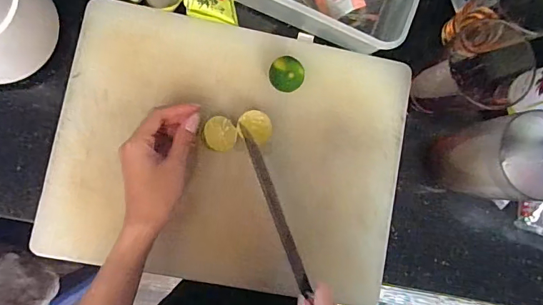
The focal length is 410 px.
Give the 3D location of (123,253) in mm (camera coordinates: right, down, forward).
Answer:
(-137, 94, 385)

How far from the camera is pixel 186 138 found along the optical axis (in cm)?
43.4

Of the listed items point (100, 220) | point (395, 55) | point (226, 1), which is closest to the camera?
point (100, 220)

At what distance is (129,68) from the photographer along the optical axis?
470mm

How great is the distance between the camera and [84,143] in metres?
0.462

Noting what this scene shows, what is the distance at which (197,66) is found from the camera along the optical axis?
474 mm

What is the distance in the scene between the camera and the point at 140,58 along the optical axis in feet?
1.547

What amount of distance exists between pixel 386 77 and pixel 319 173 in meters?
0.146

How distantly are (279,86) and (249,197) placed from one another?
0.436 feet

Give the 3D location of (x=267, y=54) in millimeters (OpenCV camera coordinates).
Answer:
(-5, -118, 496)

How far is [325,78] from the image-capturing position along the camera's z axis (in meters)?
0.504

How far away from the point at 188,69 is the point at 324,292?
28.3 centimetres

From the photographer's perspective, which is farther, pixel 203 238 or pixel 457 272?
pixel 457 272

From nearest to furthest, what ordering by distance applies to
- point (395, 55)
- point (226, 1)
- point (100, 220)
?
point (100, 220), point (226, 1), point (395, 55)

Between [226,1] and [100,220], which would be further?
[226,1]

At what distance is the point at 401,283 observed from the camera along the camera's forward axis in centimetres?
52.1

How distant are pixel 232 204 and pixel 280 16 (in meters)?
0.242

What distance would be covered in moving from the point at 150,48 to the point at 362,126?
269 mm

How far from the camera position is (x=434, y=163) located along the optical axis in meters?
0.527

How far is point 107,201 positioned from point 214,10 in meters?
0.252

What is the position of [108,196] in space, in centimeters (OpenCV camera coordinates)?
(-18.1, 4.8, 45.8)

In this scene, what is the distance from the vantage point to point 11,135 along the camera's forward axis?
0.470 meters

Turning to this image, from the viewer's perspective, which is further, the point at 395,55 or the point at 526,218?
the point at 395,55
